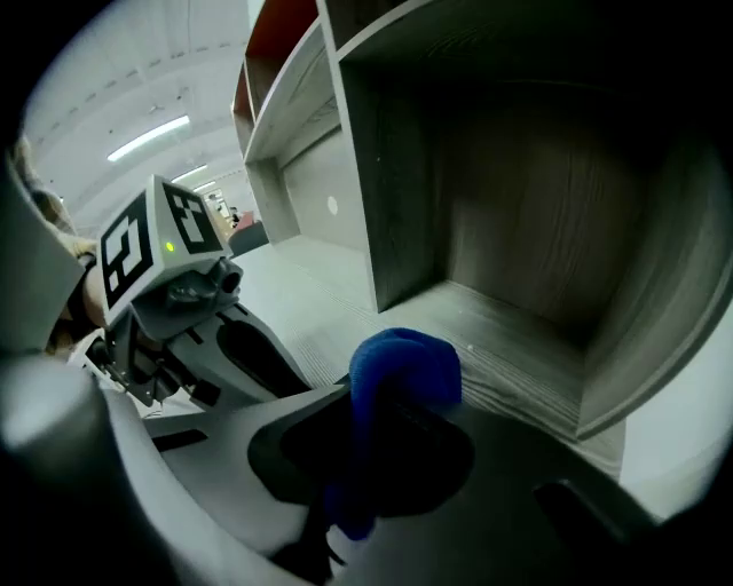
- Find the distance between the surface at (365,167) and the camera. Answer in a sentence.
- Measured from the camera, the surface at (365,167) is 5.3 inches away.
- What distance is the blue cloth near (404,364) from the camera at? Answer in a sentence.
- From the viewpoint of this photo, the blue cloth near (404,364) is 3.9 inches away.
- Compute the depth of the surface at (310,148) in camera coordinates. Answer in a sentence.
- From the lens, the surface at (310,148) is about 13.9 inches away.
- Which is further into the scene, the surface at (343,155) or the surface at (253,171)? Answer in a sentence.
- Between the surface at (343,155) and the surface at (253,171), the object deeper in the scene is the surface at (253,171).
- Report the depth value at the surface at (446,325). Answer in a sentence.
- The surface at (446,325) has a depth from the camera of 7.5 inches.
